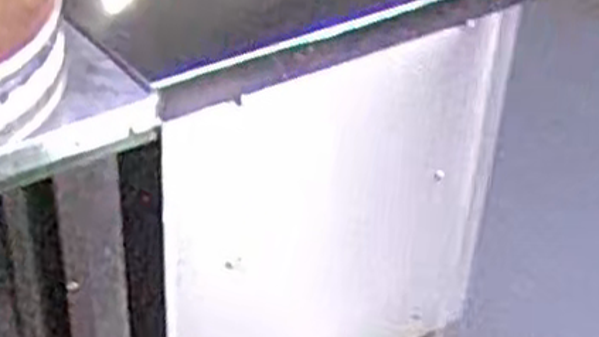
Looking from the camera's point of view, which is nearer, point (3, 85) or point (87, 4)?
point (3, 85)

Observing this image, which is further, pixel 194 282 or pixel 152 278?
pixel 194 282

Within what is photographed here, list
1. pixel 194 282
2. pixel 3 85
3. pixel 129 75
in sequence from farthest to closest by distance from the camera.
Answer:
pixel 194 282, pixel 129 75, pixel 3 85

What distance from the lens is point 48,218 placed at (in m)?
1.030

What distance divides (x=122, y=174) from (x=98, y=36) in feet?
0.646

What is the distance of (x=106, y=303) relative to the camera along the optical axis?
1.076 metres

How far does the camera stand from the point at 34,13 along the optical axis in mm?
993

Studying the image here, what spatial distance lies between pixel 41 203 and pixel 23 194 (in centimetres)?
2.1

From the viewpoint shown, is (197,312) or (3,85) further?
(197,312)

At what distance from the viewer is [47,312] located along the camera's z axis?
42.85 inches

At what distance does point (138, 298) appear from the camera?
3.532ft

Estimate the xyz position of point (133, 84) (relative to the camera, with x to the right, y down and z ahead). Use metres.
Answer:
(-0.168, -0.085, 1.062)

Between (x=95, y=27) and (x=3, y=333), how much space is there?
346 mm

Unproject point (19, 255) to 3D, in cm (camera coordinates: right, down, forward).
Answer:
(-28.5, 8.9, 106.6)

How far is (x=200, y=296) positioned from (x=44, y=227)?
278 mm

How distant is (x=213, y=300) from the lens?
1.295m

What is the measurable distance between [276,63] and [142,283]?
0.315m

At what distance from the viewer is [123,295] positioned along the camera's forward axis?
1.075m

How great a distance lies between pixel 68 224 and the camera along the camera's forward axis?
1024 mm

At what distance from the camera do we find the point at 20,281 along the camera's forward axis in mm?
1080

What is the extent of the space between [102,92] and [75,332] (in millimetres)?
251

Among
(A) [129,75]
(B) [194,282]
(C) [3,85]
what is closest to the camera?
(C) [3,85]

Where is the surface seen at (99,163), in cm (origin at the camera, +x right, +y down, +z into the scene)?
(-18.9, -0.5, 99.1)
